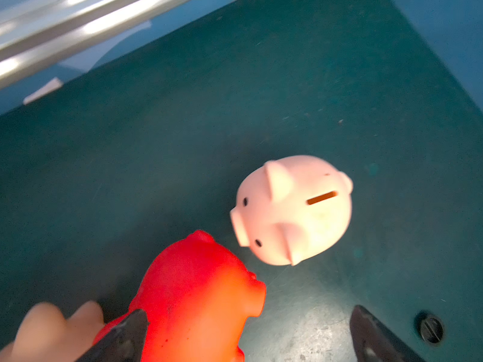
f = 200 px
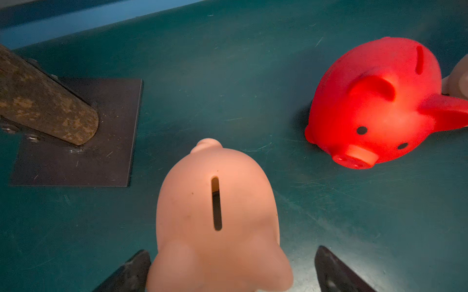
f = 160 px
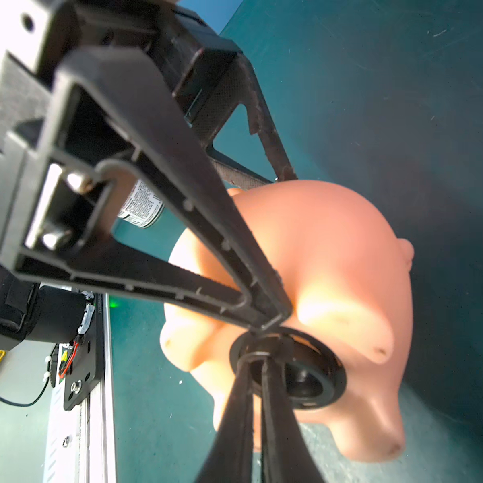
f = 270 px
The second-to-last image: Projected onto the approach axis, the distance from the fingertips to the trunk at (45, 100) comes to 90 mm.
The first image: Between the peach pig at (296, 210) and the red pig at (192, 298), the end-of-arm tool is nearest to the red pig.
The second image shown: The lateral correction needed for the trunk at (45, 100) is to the left.
